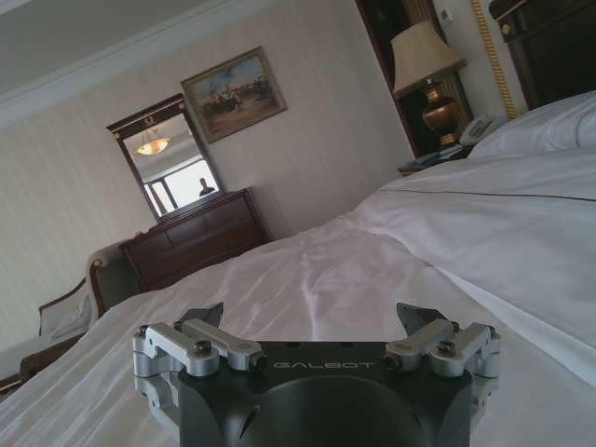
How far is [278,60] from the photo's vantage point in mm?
3289

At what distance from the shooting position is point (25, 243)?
3.40m

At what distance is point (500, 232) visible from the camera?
0.52m

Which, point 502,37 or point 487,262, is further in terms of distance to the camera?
point 502,37

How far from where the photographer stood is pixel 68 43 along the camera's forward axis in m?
2.81

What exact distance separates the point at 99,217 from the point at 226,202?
53.28 inches

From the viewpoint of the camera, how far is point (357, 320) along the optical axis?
1.820 feet

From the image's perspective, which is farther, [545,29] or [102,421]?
[545,29]

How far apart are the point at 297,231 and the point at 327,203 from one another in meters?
0.39

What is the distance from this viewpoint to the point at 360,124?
3390 millimetres

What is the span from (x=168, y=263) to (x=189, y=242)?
25.3cm

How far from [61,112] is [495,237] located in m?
3.78

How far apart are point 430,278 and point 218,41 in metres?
3.30

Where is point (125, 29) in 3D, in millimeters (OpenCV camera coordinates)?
(-1376, -1621, 2968)

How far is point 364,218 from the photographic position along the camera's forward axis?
4.024ft

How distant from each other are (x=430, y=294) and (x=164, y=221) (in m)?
3.15

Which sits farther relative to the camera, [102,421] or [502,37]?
[502,37]

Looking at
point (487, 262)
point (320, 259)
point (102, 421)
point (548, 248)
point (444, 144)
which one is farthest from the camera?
point (444, 144)

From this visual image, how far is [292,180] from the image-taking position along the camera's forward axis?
344.6 cm

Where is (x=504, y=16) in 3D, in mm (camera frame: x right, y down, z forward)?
(924, -923, 1583)

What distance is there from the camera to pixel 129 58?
10.566 feet

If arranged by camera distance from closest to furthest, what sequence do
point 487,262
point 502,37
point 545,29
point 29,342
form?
point 487,262 → point 545,29 → point 502,37 → point 29,342

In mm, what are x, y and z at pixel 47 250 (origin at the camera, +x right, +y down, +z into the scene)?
(-2324, 220, 3424)
